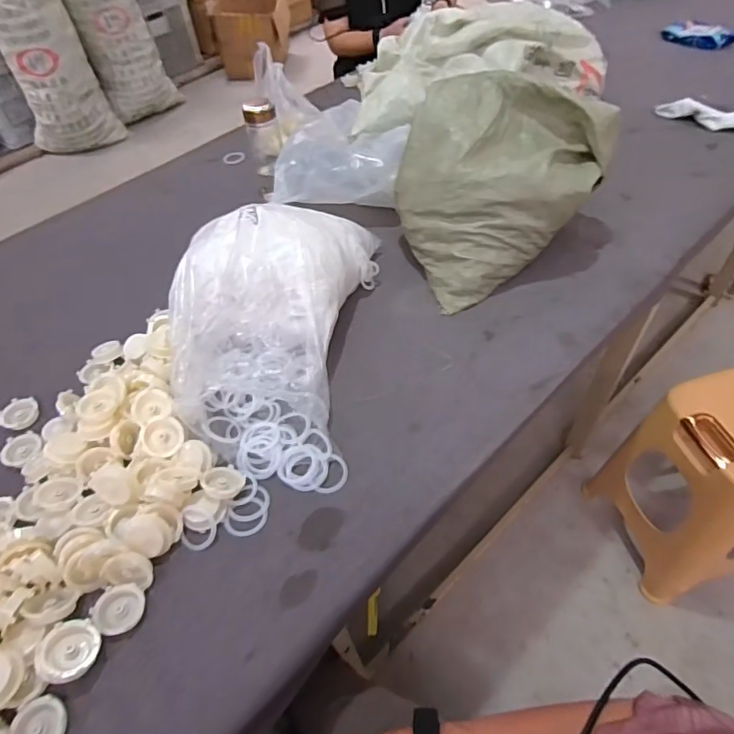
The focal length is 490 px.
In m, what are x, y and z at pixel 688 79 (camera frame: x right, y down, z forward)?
(0.889, -0.784, 1.462)

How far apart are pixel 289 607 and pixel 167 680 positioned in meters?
0.149

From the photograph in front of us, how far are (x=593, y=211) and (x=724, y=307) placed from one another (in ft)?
3.416

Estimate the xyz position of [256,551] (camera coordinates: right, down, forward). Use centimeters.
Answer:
(-14.2, 23.9, 59.6)

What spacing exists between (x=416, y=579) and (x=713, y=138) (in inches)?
49.70

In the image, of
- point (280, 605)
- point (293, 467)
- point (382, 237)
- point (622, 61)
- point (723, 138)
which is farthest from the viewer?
point (622, 61)

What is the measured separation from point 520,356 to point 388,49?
71.7 centimetres

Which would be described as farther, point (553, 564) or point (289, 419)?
point (553, 564)

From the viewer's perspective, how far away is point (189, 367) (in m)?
0.719

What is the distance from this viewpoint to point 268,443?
692 mm

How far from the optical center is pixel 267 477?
66.0 centimetres

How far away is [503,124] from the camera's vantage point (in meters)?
0.857

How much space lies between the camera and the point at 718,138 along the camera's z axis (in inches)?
47.54

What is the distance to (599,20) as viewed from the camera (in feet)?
5.861

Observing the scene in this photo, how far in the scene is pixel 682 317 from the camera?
178.8cm

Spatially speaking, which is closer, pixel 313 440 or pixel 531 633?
pixel 313 440

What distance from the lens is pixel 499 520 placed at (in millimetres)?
1275

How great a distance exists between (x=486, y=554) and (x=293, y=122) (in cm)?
118.7

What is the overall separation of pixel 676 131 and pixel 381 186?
2.516 ft

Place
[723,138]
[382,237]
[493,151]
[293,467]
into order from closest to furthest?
[293,467] < [493,151] < [382,237] < [723,138]

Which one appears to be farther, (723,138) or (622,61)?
(622,61)

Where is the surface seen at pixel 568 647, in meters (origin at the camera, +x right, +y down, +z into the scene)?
(0.475, 0.668, 1.088)

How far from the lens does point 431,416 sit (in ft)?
2.368
